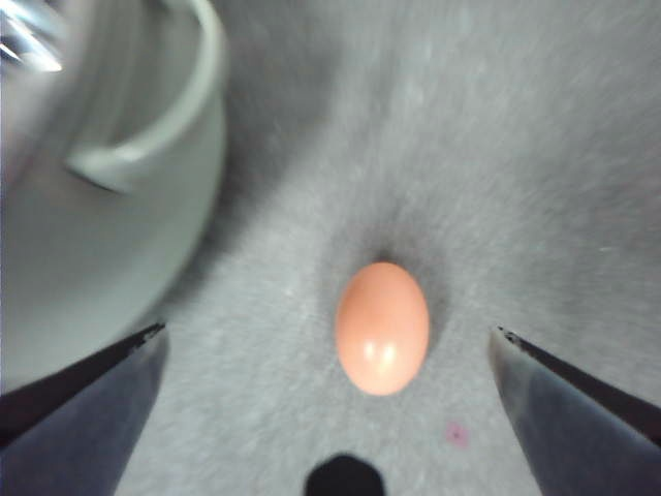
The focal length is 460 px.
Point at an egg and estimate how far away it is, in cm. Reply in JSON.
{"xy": [382, 317], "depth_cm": 19.9}
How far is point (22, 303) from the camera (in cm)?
14.9
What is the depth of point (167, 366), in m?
0.24
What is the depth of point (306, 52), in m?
0.27
